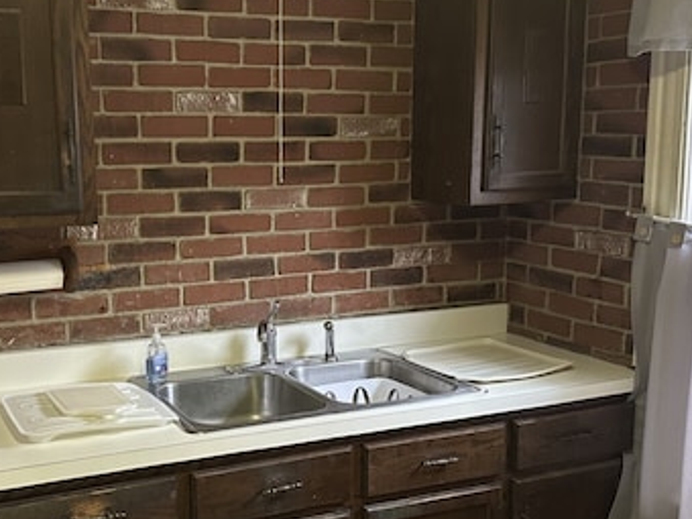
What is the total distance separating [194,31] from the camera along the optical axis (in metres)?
2.46

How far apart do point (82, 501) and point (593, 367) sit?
1.47 metres

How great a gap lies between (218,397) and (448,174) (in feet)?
2.93

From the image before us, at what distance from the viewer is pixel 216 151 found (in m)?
2.54

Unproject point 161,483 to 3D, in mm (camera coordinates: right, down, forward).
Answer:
(-394, 480, 1953)

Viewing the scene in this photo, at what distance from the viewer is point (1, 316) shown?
2.30 meters

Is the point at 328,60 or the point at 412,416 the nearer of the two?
the point at 412,416

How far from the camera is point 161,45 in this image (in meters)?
2.42

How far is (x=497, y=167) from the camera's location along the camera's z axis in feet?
8.54

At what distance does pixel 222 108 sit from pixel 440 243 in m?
0.83

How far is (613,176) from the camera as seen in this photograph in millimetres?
2651

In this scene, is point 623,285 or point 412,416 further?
point 623,285

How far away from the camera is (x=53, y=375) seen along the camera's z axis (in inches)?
93.0

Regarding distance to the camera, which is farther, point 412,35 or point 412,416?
point 412,35

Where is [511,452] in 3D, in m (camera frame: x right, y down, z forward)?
(0.42, 0.49, 2.42)

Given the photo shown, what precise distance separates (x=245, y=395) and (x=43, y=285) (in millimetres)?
628

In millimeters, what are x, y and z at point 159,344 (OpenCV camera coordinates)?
(-498, 229, 2455)

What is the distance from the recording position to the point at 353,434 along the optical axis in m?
2.18

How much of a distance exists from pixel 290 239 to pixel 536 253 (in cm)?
78

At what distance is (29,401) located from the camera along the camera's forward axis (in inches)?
84.8

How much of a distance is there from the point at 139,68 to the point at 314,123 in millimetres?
538
